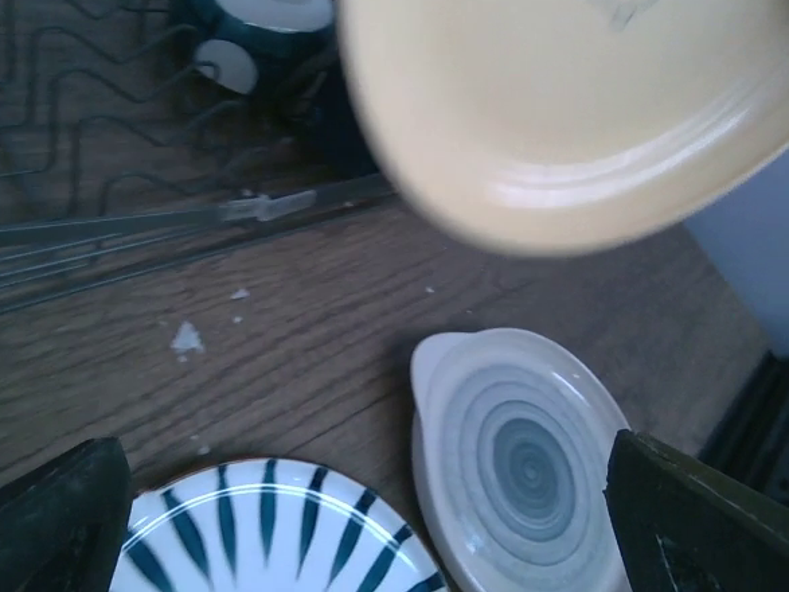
Operator: If a spotlight crossed the photo starting at the right edge, would it light the rack seen at <92, 166> after or before lighting the centre?
Robot: after
Operator: Should a person facing the camera turn left to look at the pale plate seen at <561, 98>?
Robot: yes
